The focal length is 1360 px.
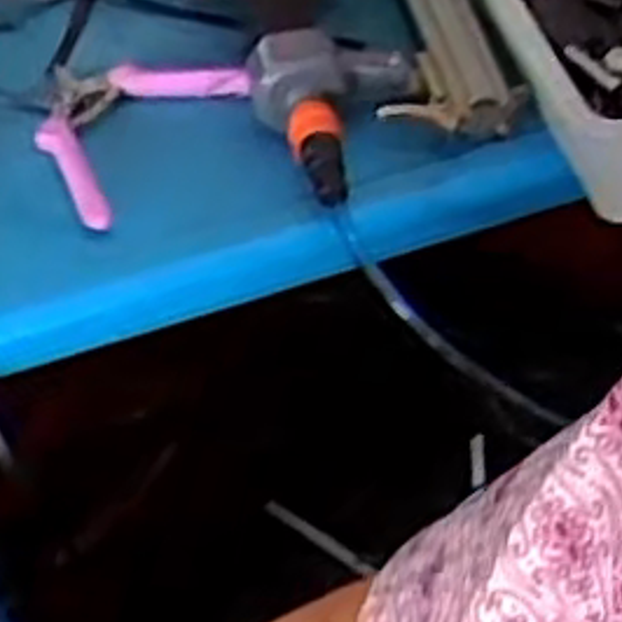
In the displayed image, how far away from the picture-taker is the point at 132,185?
74.9cm

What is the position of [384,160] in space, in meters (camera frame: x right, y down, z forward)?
(0.040, -0.081, 0.737)

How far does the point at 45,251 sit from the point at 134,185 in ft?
0.203

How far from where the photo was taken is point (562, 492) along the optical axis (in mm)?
321

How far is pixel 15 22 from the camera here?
0.893m

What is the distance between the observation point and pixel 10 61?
0.859 m

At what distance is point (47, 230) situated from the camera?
28.95 inches

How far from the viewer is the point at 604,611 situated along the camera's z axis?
12.49 inches

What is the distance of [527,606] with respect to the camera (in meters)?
0.335

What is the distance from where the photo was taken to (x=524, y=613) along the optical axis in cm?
33.5

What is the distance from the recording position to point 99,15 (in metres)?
0.872

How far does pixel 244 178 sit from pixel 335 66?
0.260 ft

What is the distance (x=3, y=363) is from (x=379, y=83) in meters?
0.257

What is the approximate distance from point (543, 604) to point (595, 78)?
1.566ft

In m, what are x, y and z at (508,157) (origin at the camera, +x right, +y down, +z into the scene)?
(0.106, -0.082, 0.730)

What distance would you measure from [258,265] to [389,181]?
0.277ft

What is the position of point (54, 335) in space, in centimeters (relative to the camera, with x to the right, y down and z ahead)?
(-13.3, 1.3, 71.3)

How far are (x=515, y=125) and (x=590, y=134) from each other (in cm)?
11.2
